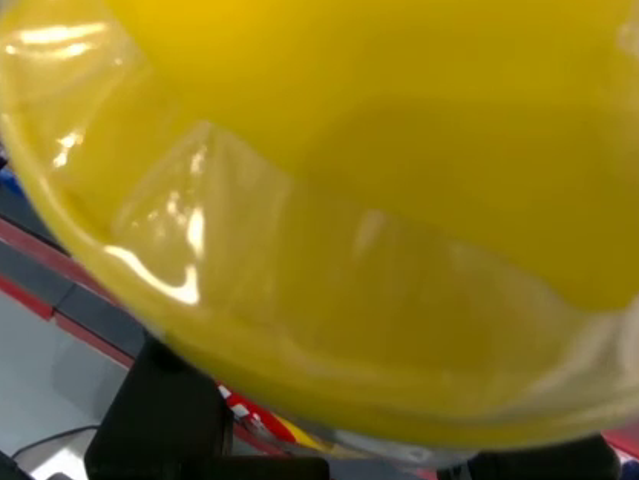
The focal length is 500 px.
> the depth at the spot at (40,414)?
1.079 meters
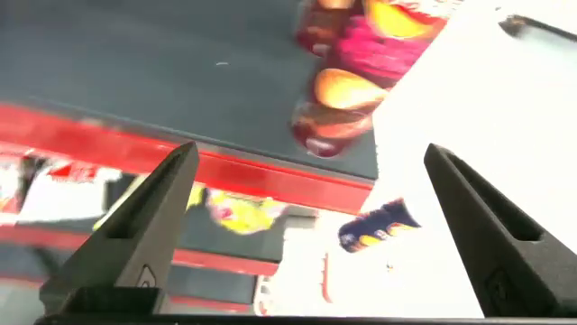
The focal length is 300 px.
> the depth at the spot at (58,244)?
0.582 meters
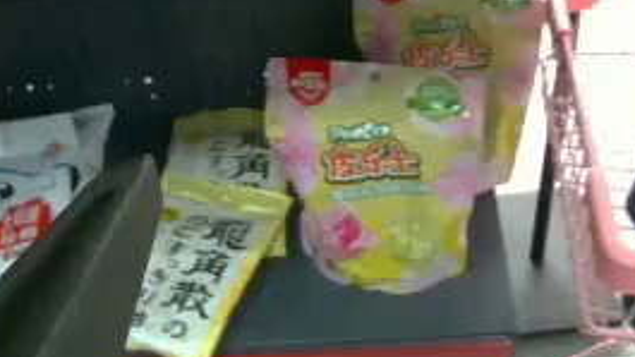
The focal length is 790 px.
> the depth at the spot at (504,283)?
0.686 meters
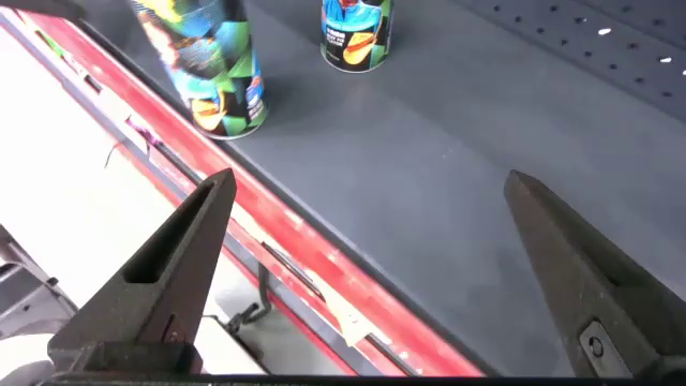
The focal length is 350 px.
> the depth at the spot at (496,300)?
0.238 meters
